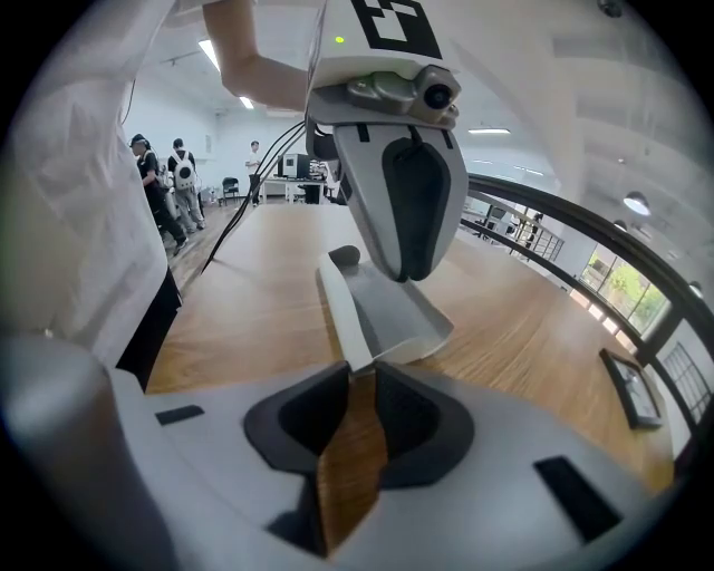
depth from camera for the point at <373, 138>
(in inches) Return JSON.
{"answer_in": 3.3}
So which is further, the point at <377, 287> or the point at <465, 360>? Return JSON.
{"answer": "point at <377, 287>"}
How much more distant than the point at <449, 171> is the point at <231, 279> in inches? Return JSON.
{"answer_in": 2.8}
